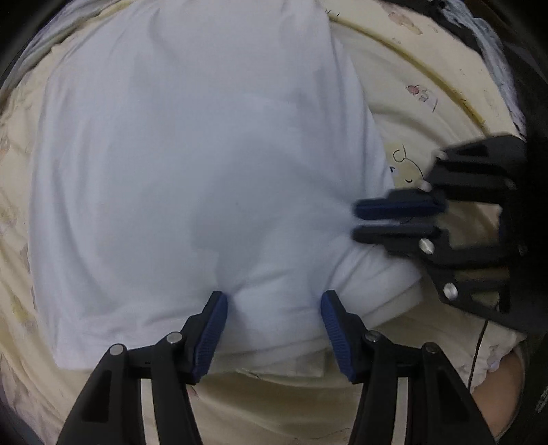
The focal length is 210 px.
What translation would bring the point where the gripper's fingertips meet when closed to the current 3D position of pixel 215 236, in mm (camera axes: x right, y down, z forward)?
(-39, -37, 4)

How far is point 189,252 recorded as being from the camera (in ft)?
0.440

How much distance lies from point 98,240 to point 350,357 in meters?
0.189

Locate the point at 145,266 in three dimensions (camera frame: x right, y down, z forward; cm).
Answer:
(-9.4, 1.9, 13.2)

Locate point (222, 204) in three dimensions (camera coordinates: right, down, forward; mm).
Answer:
(-34, -23, 134)

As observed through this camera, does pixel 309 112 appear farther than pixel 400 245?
Yes

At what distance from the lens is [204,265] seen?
0.439ft

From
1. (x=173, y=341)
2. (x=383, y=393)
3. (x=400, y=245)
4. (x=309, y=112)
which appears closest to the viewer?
(x=383, y=393)

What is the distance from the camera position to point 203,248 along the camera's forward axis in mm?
135

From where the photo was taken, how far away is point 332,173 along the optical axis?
136 millimetres

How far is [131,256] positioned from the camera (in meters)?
0.130

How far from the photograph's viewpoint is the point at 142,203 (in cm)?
13.4

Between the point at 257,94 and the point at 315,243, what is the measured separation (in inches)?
5.06

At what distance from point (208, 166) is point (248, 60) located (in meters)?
0.123

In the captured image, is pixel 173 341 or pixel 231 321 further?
pixel 231 321

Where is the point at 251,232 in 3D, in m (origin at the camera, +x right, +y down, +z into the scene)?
(-0.015, -0.005, 0.135)

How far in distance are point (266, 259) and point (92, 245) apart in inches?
5.80

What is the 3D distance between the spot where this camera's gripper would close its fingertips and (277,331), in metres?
0.023

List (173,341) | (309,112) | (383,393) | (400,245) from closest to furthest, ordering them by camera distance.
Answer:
(383,393)
(173,341)
(400,245)
(309,112)

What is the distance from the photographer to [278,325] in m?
0.123

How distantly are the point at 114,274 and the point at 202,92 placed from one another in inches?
6.68

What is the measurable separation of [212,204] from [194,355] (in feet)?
0.308

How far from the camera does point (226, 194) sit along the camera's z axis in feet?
0.441

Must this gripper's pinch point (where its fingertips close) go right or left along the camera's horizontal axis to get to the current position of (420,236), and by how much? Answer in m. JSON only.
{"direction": "right", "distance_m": 0.086}

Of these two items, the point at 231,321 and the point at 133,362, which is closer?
the point at 133,362

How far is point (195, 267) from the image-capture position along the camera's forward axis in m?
0.134

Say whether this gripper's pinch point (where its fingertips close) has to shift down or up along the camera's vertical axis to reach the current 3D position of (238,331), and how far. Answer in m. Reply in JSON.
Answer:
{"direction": "down", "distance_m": 0.024}
